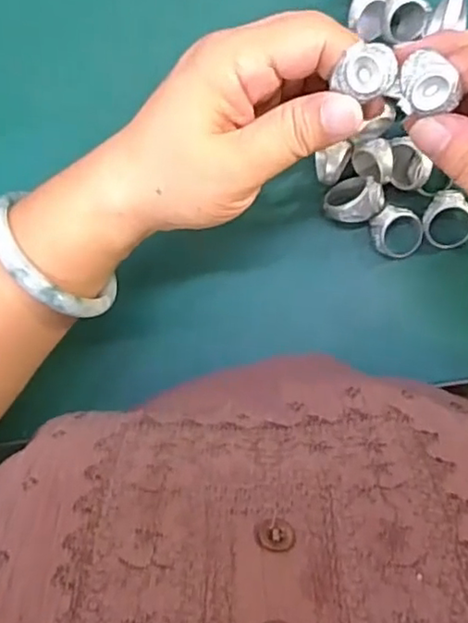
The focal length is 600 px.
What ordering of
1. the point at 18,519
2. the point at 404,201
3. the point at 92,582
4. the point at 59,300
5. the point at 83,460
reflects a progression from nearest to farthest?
the point at 92,582, the point at 18,519, the point at 83,460, the point at 59,300, the point at 404,201

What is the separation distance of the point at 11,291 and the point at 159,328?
0.11m

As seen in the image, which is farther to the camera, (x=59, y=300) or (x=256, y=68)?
(x=59, y=300)

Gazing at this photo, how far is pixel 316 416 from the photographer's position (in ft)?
0.87

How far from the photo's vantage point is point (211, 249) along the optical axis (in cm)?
34.8

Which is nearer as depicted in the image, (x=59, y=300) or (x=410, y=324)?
(x=59, y=300)

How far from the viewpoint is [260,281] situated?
35.2 cm

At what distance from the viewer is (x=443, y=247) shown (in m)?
0.33

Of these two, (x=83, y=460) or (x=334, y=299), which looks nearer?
(x=83, y=460)

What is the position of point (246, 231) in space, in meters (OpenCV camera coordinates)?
(0.007, -0.046, 0.346)

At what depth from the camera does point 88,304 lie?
268 millimetres

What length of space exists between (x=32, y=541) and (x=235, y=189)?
14.9cm

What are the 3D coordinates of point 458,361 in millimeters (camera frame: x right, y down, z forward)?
(124, 28, 334)

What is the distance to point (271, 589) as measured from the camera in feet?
0.64

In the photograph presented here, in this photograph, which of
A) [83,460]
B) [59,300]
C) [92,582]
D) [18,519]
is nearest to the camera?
[92,582]

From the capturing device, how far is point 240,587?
0.638ft

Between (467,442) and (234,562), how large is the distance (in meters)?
0.11

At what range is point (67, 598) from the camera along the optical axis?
0.600 ft

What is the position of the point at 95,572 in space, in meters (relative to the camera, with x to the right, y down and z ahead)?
(-0.045, 0.085, 0.190)

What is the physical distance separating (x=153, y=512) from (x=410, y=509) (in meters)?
0.09

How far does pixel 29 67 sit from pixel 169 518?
300 mm

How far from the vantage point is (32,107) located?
375mm

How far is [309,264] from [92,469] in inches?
6.94
